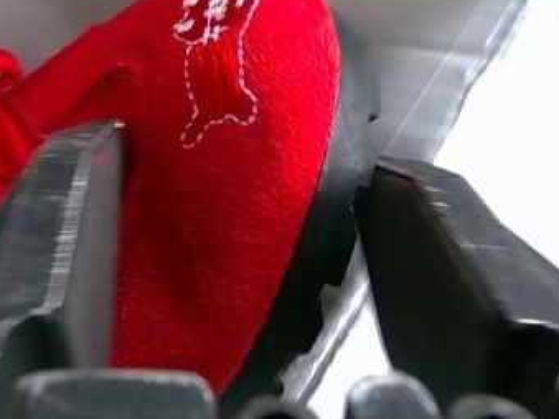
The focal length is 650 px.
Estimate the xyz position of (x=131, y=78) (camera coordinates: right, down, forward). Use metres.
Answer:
(-0.026, -0.023, 0.109)

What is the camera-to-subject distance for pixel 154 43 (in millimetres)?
109

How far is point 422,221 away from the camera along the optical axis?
81 mm

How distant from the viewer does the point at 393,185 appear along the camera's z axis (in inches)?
3.53

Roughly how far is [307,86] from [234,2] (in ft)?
0.066

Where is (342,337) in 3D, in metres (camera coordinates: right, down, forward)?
(0.009, 0.019, 0.103)

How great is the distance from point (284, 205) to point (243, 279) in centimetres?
1.2

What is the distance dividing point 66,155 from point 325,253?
0.039 metres

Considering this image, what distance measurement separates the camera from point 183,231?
3.82 inches

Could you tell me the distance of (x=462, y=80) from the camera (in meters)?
0.127

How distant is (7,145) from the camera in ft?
0.365

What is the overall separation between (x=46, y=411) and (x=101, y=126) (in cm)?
5.5

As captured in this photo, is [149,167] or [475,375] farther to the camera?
[149,167]

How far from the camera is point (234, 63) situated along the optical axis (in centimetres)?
9.7

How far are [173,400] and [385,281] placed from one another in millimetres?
42

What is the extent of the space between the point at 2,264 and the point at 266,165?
4.2cm

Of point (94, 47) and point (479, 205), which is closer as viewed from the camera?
point (479, 205)

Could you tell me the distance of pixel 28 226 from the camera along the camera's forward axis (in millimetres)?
67

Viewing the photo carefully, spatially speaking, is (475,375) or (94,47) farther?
(94,47)

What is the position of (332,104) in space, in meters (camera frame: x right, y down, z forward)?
(0.008, -0.016, 0.098)

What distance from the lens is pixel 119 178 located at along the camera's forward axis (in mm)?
99
